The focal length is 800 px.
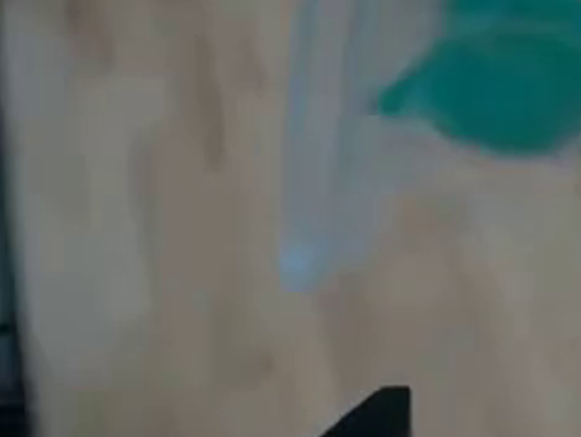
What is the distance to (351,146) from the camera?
528 mm

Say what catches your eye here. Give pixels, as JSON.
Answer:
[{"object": "teal coil", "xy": [528, 38]}]

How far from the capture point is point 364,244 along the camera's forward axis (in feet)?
1.653

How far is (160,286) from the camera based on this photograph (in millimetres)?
581

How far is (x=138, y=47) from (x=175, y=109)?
0.236 feet

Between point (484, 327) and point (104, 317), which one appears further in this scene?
point (104, 317)

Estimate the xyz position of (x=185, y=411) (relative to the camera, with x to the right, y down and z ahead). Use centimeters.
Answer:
(-6.9, 12.9, 54.1)

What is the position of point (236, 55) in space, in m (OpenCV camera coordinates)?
(-0.036, -0.117, 0.602)

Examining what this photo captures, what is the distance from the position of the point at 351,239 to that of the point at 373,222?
0.060 ft

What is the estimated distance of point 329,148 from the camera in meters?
0.537

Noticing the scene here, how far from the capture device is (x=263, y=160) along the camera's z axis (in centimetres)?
56.3

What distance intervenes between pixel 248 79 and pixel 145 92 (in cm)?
9.4

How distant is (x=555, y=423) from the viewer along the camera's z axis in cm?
40.9

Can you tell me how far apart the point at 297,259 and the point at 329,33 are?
0.159 meters

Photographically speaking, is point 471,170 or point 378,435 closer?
point 378,435

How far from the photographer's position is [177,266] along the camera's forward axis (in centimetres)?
57.8

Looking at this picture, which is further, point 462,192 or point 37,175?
point 37,175

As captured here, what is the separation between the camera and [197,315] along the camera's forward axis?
0.557 meters
